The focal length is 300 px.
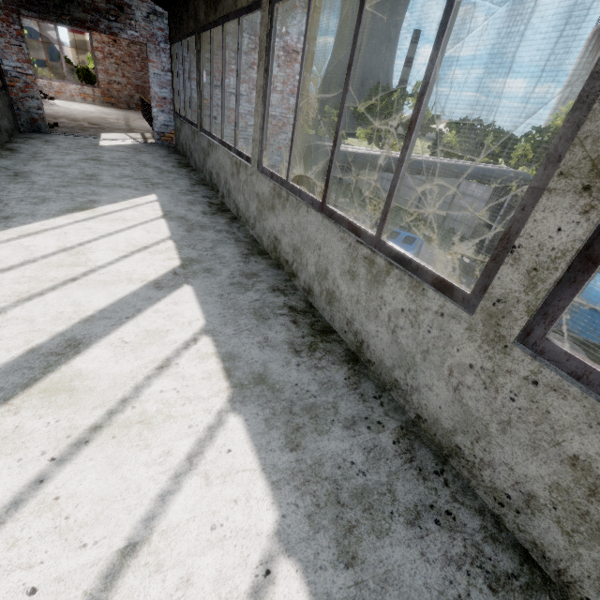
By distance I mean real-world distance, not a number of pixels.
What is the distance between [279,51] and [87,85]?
11910 mm

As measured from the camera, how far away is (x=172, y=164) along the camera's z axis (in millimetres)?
6715

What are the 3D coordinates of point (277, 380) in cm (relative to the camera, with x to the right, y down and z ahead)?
(-15, 53, 197)

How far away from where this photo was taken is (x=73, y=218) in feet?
11.6

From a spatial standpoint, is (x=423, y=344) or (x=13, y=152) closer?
(x=423, y=344)

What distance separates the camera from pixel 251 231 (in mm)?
3996

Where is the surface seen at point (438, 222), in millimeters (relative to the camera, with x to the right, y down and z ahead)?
(10760, -6018, 23344)

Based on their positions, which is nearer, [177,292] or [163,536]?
[163,536]

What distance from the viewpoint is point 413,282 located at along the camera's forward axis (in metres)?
1.73

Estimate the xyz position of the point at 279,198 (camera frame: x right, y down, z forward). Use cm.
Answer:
(-21, -106, 312)

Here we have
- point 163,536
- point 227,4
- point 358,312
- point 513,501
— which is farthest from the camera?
point 227,4

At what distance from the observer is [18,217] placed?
335 centimetres

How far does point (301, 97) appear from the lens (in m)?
2.61

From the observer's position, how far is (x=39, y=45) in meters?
65.5

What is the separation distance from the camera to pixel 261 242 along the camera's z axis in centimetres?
375

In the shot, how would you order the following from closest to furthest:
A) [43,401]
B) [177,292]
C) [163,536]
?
1. [163,536]
2. [43,401]
3. [177,292]

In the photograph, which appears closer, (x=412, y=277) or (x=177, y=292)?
(x=412, y=277)

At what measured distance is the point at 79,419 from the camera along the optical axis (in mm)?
1544

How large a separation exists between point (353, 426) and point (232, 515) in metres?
0.79

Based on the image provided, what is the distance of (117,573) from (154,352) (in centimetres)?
115

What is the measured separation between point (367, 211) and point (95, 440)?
2489 centimetres

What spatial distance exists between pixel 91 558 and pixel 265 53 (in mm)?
3927

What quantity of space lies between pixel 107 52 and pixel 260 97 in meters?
16.9
